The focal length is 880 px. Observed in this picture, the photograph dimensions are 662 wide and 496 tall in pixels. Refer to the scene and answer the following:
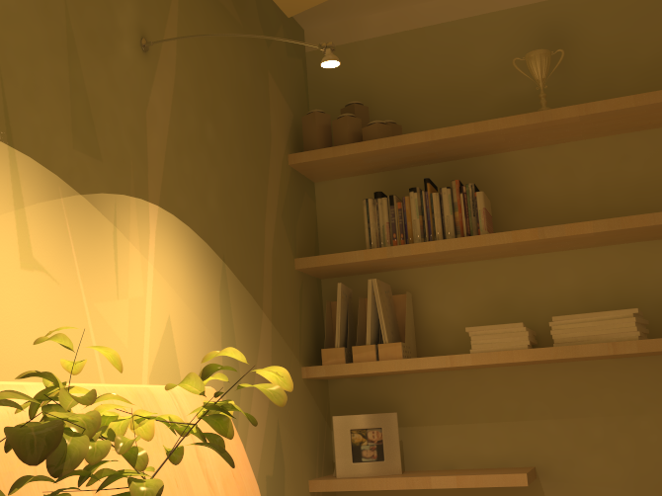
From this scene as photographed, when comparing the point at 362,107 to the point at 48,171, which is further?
the point at 362,107

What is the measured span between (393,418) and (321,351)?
354 mm

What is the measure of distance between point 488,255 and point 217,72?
119 centimetres

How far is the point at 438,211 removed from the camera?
3.15 m

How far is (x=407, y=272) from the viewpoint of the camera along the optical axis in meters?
3.41

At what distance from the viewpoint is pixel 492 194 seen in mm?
3354

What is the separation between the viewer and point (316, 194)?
357cm

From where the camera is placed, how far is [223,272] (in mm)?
2614

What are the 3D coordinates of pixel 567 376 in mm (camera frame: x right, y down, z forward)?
(839, 460, 3168)

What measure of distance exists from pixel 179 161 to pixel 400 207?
1.05 metres

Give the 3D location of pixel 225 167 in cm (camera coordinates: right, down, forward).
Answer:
(-33, -25, 273)

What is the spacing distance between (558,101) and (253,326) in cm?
146

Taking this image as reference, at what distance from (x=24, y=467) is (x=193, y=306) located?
0.99 meters

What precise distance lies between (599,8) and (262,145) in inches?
54.0

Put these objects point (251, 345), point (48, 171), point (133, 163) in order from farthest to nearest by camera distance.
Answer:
1. point (251, 345)
2. point (133, 163)
3. point (48, 171)

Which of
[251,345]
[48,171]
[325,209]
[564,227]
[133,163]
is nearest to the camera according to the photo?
[48,171]

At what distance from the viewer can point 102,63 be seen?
2087mm

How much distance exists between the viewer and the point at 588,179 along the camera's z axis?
3.26m

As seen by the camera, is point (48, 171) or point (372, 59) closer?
point (48, 171)

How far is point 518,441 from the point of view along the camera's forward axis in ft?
10.4

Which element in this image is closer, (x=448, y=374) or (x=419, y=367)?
(x=419, y=367)

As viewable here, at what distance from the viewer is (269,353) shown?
288 cm

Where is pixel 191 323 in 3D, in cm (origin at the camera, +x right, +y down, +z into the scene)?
(-38, 21, 236)
